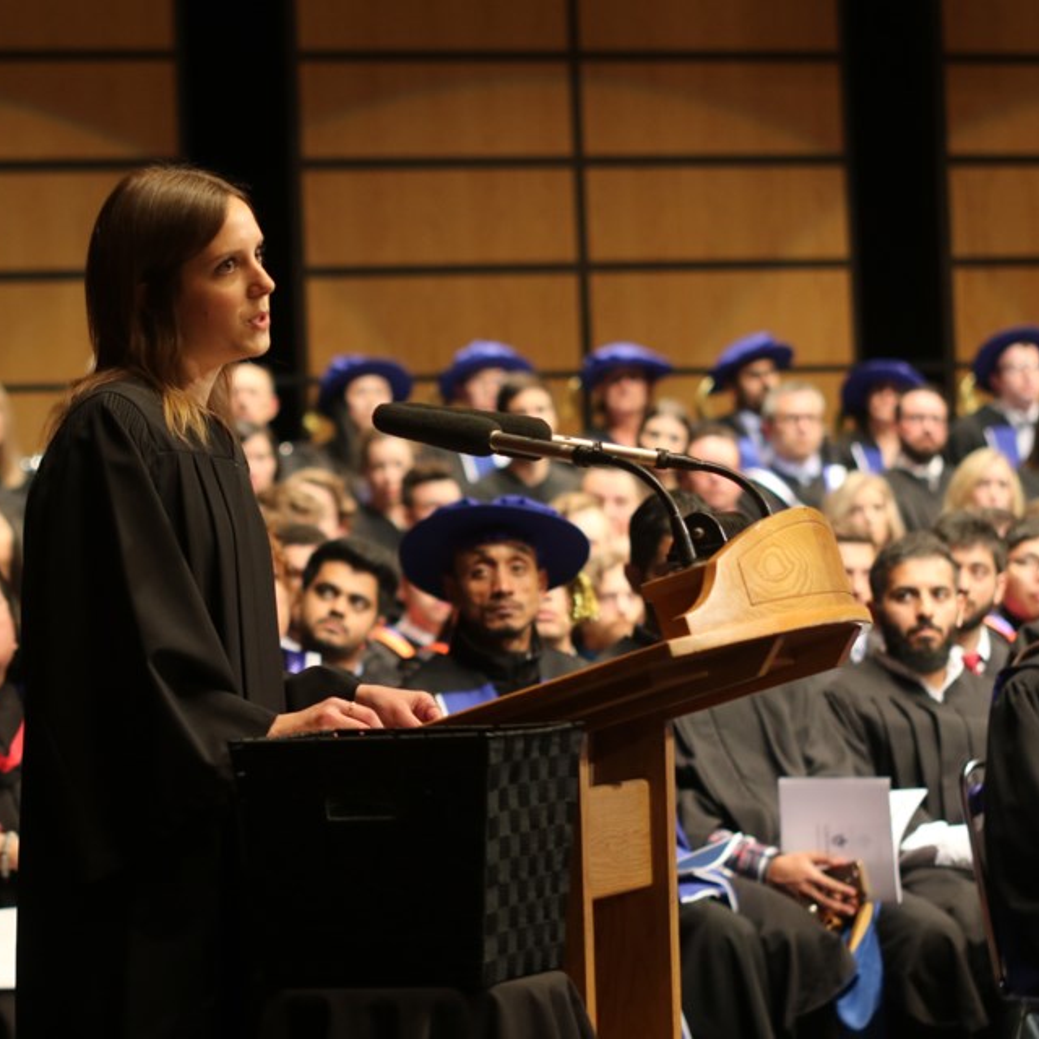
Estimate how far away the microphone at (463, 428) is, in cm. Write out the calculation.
Edge pixels: (371, 418), (550, 438)
Physical size parallel to the image plane ≈ 23.7 cm
Apparent size = sqrt((550 - 371)^2 + (438 - 418)^2) = 180 px
Focal length ≈ 4400 px
Distance from the camera = focal length * physical size / apparent size = 4400 * 23.7 / 180 = 579.3 cm
